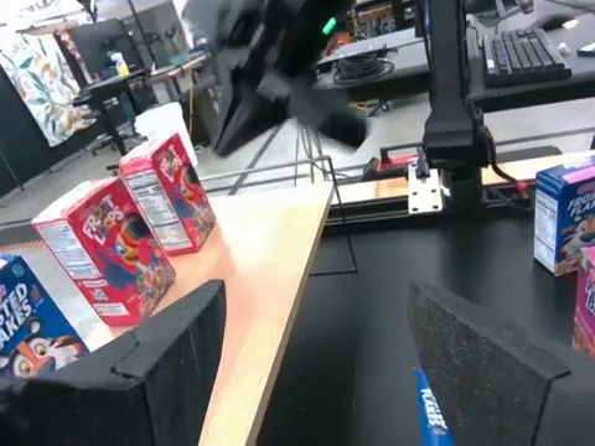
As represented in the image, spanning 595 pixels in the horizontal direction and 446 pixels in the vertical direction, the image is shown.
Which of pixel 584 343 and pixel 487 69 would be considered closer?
pixel 584 343

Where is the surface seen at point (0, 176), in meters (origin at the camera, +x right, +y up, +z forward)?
(-3.291, 0.515, 4.280)

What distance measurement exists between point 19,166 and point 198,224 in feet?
16.630

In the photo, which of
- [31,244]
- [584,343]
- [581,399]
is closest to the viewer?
[581,399]

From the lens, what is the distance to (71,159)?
4.985 m

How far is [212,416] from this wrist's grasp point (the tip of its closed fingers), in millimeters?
189

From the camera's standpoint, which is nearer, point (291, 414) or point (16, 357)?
point (16, 357)

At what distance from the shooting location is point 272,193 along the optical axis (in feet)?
1.725

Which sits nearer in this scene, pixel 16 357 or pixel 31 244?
pixel 16 357

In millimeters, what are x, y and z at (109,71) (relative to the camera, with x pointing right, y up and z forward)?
(-1736, 1402, 3629)

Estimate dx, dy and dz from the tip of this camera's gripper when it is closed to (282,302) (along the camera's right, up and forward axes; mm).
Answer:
(-19, -47, 226)

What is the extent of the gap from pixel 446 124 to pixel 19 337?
52.7cm

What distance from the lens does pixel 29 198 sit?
4154mm

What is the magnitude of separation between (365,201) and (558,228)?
317 millimetres

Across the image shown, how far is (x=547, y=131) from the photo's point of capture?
2.657 metres

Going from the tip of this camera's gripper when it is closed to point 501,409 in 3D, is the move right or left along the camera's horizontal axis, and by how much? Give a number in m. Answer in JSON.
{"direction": "right", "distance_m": 0.029}

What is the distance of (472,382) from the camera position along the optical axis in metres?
0.077

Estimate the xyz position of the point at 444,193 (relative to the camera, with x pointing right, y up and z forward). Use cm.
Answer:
(22.8, 4.5, 63.6)

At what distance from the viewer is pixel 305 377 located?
44.4 cm

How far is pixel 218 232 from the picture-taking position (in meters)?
0.476

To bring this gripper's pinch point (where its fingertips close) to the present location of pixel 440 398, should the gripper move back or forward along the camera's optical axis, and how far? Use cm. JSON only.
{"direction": "back", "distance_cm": 2.1}

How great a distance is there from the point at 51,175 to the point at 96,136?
76.7cm

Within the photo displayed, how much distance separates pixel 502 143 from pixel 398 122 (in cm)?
93.2

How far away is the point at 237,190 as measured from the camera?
123.20 inches

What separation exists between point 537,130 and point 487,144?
2.571 m

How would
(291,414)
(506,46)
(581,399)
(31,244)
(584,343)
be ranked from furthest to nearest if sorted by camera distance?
(31,244), (506,46), (291,414), (584,343), (581,399)

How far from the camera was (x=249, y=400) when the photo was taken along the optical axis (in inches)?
10.16
